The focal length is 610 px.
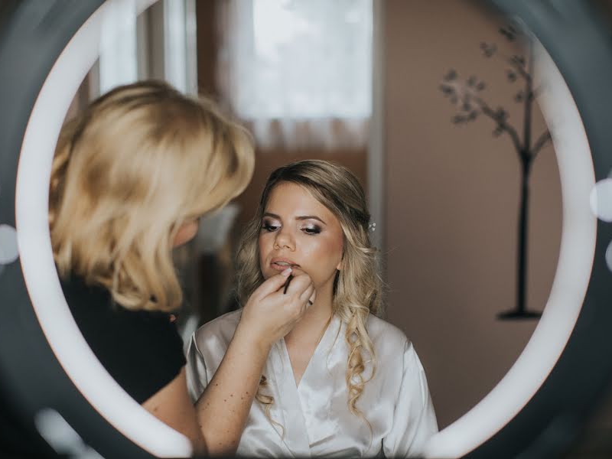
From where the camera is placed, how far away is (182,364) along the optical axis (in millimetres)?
631

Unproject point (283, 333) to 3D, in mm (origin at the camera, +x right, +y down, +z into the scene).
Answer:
(-25, 113, 668)

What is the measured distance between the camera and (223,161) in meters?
0.62

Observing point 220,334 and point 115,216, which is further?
point 220,334

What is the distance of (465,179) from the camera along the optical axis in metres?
1.66

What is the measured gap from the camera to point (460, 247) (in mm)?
1648

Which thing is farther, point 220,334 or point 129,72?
point 129,72

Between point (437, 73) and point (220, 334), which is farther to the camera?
point (437, 73)

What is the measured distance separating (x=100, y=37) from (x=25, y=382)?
0.35 metres

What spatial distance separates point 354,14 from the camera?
2.11 meters

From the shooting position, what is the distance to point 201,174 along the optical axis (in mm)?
610

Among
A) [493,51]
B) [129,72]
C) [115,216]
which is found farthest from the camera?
[493,51]

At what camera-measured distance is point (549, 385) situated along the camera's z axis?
64cm

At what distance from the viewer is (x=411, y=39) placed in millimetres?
1622

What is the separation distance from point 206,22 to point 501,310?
2142 mm

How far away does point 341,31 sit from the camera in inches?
98.9

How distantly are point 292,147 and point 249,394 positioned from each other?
4.89 feet

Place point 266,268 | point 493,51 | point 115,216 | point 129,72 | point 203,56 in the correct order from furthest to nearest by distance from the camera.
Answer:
point 203,56 > point 493,51 > point 129,72 > point 266,268 > point 115,216

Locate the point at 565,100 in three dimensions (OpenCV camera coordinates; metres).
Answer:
(0.27, -0.14, 0.64)

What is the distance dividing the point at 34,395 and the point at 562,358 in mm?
544

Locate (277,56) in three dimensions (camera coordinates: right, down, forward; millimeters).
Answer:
(-128, -773, 2731)

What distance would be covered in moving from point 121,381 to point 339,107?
200 centimetres

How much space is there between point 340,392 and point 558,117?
1.34 feet
